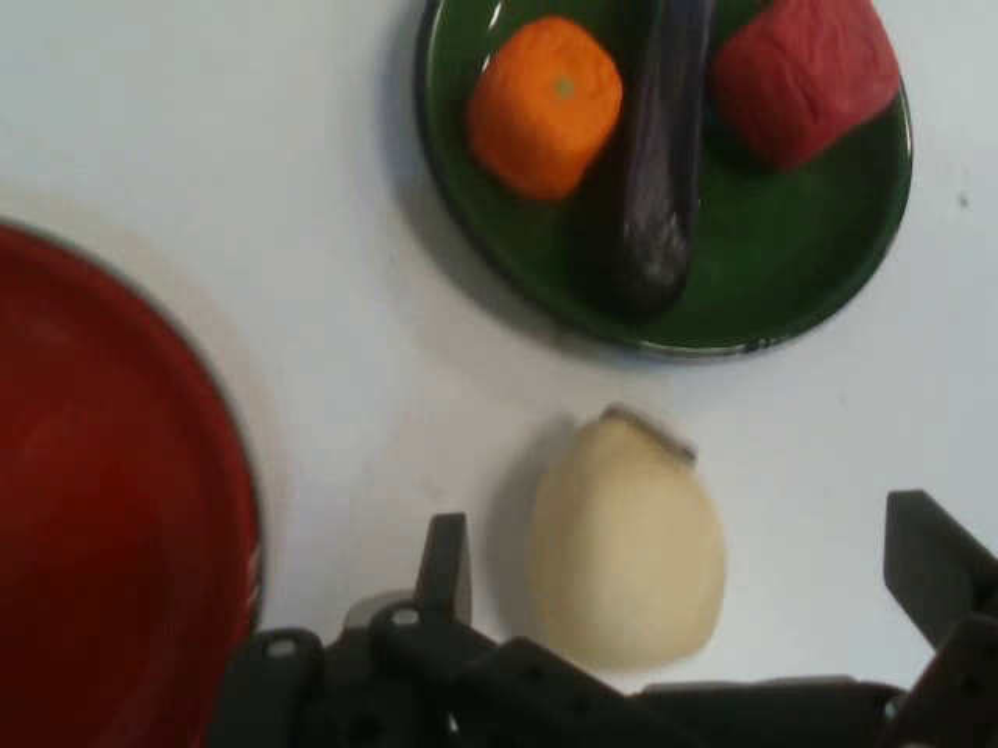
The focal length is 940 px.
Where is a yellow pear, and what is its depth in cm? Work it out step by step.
Location: (627, 547)
Opposite edges: (626, 409), (626, 670)
Apparent size = 670 - 409 = 261 px
True size ≈ 9.6 cm
Depth = focal length × true size / apparent size = 940 × 9.6 / 261 = 34.6 cm
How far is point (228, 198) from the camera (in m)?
0.381
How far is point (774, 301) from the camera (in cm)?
40.9
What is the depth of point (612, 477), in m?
0.335
